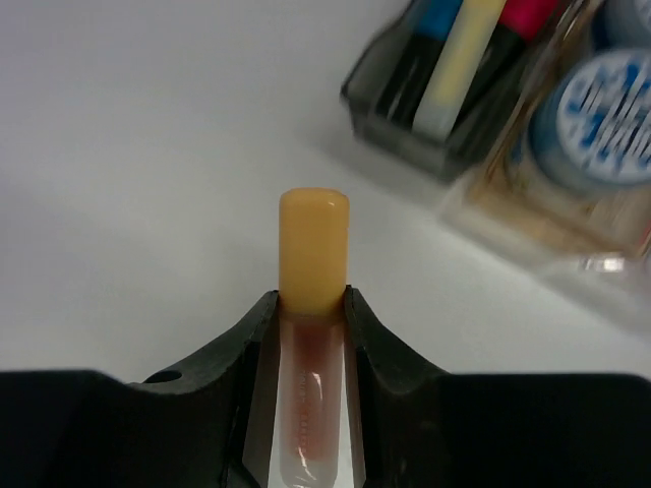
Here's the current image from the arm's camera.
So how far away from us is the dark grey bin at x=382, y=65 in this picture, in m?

About 0.222m.

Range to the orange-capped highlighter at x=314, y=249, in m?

Estimated at 0.132m.

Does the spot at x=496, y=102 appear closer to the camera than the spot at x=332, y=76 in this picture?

yes

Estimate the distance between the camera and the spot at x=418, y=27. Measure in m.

Somewhere near 0.240m.

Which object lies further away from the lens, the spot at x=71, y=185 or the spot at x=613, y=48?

The spot at x=71, y=185, it's more distant.

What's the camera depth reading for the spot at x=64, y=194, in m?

The spot at x=64, y=194 sits about 0.285m away.

